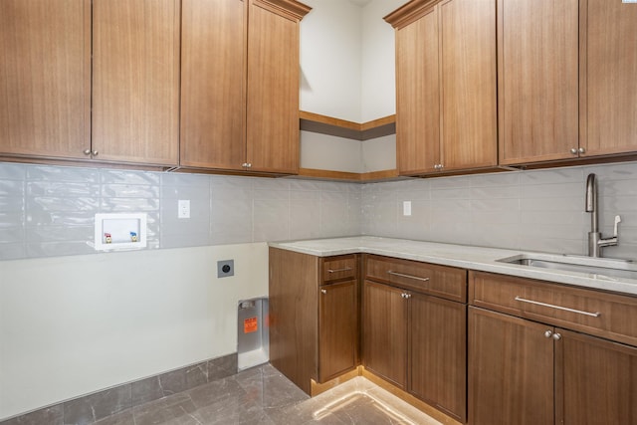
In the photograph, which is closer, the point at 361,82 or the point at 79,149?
the point at 79,149

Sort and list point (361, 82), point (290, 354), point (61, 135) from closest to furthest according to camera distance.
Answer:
point (61, 135) < point (290, 354) < point (361, 82)

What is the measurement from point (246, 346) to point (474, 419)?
59.0 inches

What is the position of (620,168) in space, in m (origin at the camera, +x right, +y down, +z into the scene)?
(1.47, -0.21, 1.55)

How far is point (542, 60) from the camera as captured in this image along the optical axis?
1.52m

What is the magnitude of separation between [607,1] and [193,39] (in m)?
1.96

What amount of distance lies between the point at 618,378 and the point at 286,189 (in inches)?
79.5

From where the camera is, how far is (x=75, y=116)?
58.5 inches

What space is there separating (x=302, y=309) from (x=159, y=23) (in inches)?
71.0

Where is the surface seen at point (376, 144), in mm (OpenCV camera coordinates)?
(501, -582, 2746)

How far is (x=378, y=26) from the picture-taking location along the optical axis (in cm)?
262

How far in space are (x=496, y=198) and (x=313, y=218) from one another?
1.32 meters

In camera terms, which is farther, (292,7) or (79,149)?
(292,7)

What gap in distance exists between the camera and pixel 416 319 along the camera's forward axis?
175 cm

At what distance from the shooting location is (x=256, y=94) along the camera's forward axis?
2.01 metres

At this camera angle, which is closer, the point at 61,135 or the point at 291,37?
the point at 61,135

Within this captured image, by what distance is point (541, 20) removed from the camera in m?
1.53

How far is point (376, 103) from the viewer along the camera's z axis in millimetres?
2621

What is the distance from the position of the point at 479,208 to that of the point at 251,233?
156 cm

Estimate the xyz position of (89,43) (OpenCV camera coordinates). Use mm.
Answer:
(-1085, -800, 1509)

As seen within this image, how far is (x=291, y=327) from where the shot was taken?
213 cm

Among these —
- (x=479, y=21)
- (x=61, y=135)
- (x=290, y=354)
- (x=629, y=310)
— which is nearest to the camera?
(x=629, y=310)

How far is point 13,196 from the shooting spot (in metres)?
1.56
